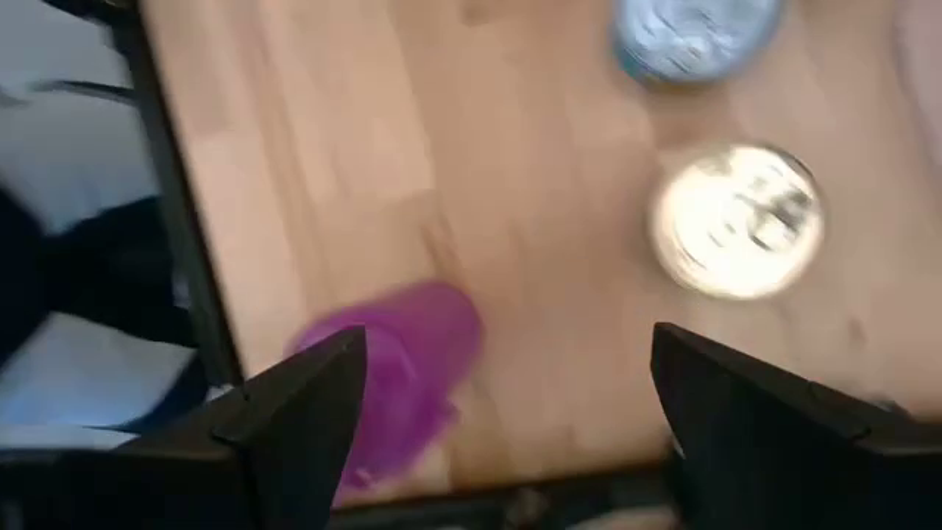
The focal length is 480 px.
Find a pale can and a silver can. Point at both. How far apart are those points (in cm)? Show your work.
Pale can: at (736, 221), depth ≈ 25.1 cm
Silver can: at (692, 30), depth ≈ 25.9 cm
Difference across the image ≈ 10.7 cm
Depth difference = 25.9 − 25.1 = 0.8 cm
Straight-line distance = √(difference across the image² + depth difference²) = √(10.7² + 0.8²) = 10.7 cm
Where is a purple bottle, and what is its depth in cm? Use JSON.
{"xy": [392, 367], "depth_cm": 19.1}
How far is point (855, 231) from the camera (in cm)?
27.6
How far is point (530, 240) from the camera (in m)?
0.315
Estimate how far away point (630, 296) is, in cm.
30.5
